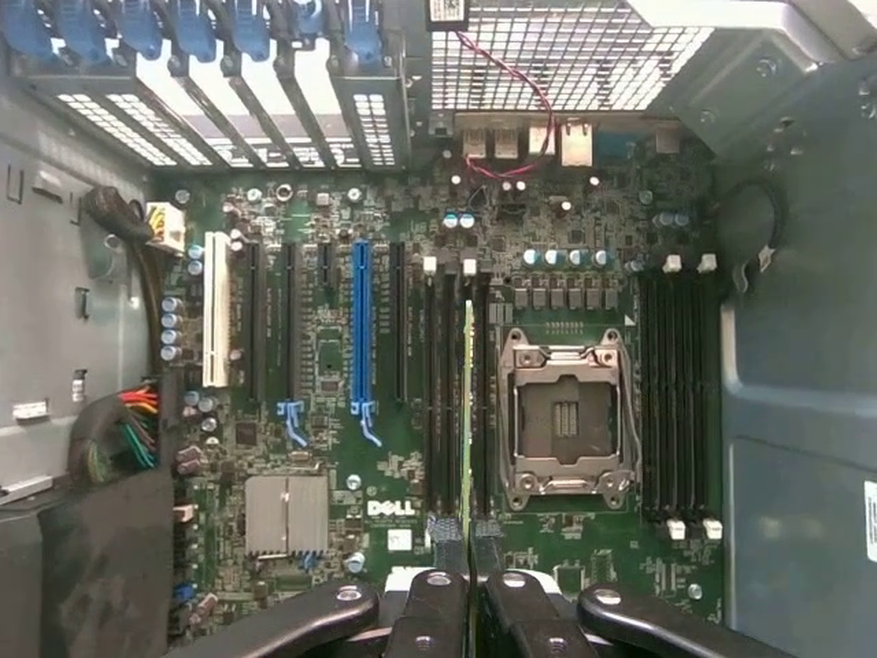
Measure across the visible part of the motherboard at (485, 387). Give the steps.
Real size ≈ 29.6 cm
Opposite edges: (186, 399), (709, 379)
Size in the image = sqrt((709 - 186)^2 + (399 - 379)^2) = 523 px
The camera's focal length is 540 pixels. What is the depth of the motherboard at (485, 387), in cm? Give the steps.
Depth = focal length * real size / size in the image = 540 * 29.6 / 523 = 30.6 cm
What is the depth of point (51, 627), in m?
0.194
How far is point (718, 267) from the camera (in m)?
0.310
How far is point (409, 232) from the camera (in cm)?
31.2
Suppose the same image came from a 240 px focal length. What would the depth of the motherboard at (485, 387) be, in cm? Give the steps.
Depth = focal length * real size / size in the image = 240 * 29.6 / 523 = 13.6 cm
